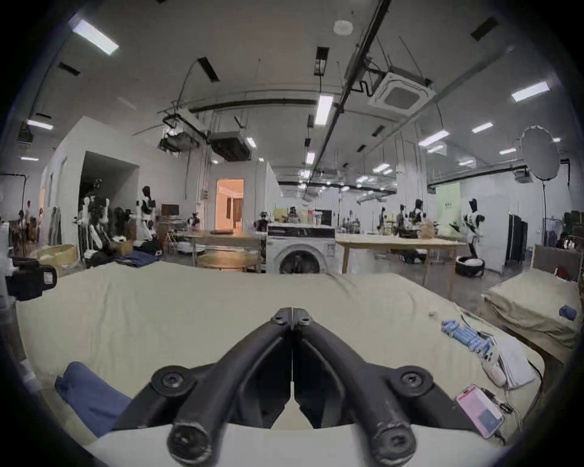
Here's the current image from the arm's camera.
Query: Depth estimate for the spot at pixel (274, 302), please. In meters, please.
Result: about 0.656 meters
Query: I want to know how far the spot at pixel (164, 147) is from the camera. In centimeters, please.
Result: about 456.2 centimeters
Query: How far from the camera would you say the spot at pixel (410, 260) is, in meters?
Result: about 3.461 meters
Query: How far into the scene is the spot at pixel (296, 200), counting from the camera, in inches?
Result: about 339.4 inches
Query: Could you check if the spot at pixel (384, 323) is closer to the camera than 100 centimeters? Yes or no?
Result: yes
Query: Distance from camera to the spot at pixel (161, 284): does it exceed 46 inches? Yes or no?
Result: no
